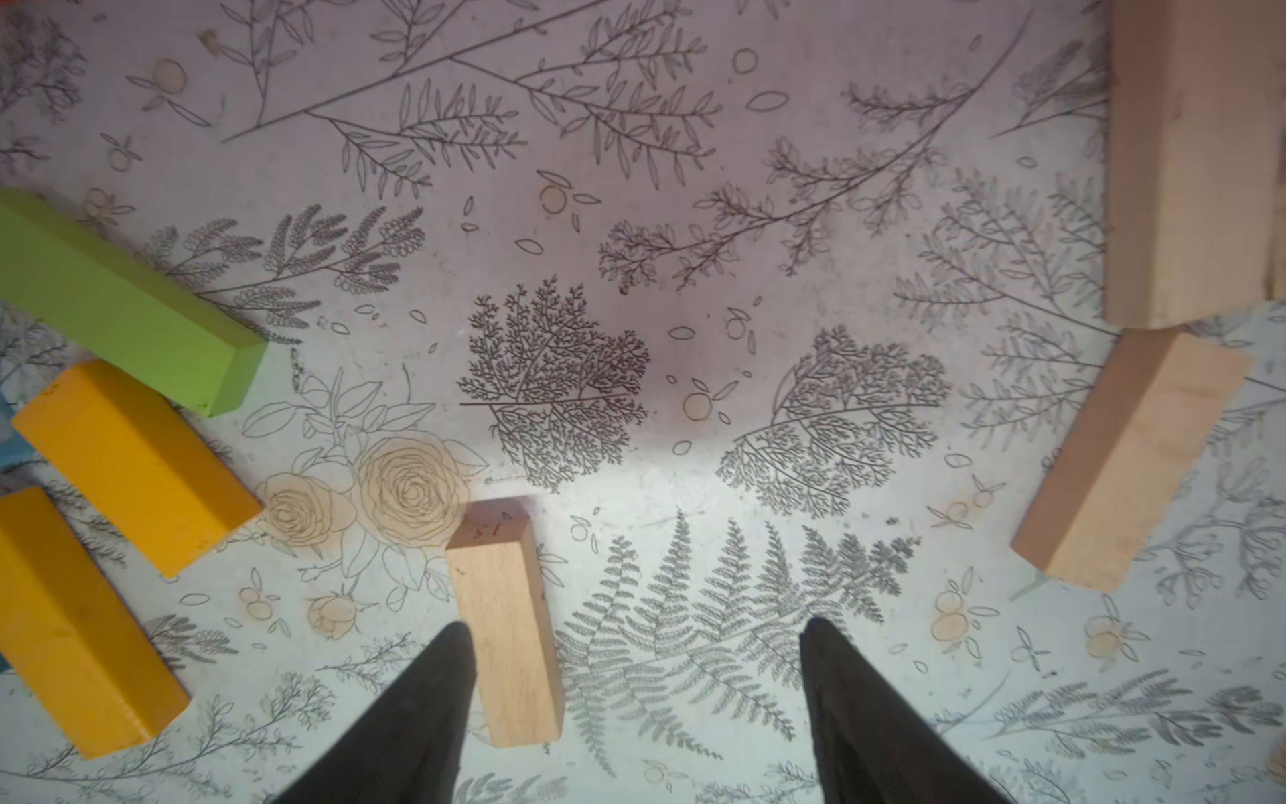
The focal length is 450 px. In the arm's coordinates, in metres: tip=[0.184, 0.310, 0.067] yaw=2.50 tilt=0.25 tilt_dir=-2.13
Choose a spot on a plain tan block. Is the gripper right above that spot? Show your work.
Plain tan block: at (493, 559)
Where the gripper would land: (642, 511)
Error right in the picture ≈ -0.047 m
Error up in the picture ≈ -0.009 m
Picture right, in the arm's axes = (cos(yaw), sin(yaw)) = (cos(2.50), sin(2.50)) = (-0.801, 0.598)
Picture up, in the arm's axes = (-sin(yaw), cos(yaw)) = (-0.598, -0.801)
Move = error right · picture right + error up · picture up = -0.047 · (-0.801, 0.598) + (-0.009) · (-0.598, -0.801) = (0.043, -0.021) m
Target = tip + move = (0.184, 0.310) + (0.043, -0.021) = (0.227, 0.289) m
Length of the move = √(0.043² + (-0.021)²) = 0.048 m
Lined up (within 0.02 m)? 0.048 ≥ 0.02, so no
